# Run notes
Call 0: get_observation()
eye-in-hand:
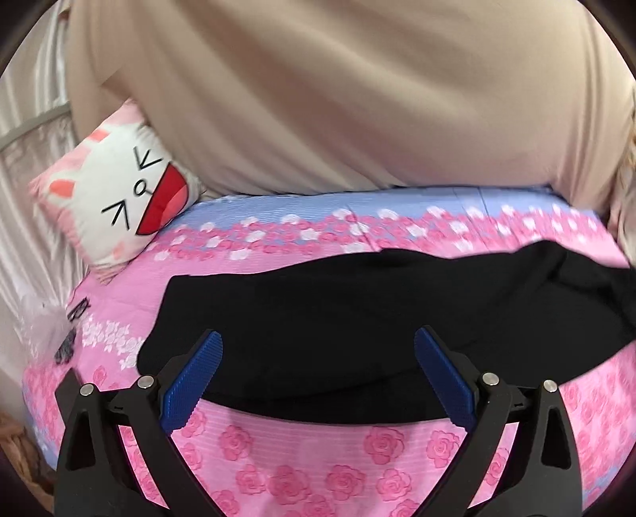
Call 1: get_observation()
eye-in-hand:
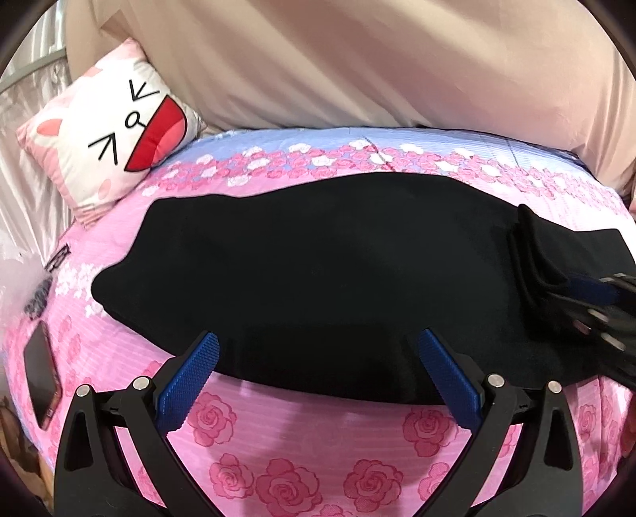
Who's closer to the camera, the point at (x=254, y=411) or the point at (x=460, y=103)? The point at (x=254, y=411) is nearer the lens.
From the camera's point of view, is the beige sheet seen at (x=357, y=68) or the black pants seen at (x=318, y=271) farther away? That's the beige sheet.
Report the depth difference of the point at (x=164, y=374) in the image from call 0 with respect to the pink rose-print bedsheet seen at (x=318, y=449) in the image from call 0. Looks like -4.1in.
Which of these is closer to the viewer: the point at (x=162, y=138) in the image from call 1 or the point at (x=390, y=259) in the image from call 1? Looks like the point at (x=390, y=259) in the image from call 1.
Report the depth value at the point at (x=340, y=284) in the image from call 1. The camera is 6.9in from the point at (x=340, y=284) in the image from call 1.
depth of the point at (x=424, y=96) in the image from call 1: The camera is 13.1in from the point at (x=424, y=96) in the image from call 1.
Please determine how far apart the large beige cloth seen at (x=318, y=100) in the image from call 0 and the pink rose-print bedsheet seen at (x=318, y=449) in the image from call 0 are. They're about 18.8in apart.
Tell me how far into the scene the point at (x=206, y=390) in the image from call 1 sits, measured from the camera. Roughly 5.5in.
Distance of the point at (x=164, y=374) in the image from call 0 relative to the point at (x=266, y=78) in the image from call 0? About 17.6in.
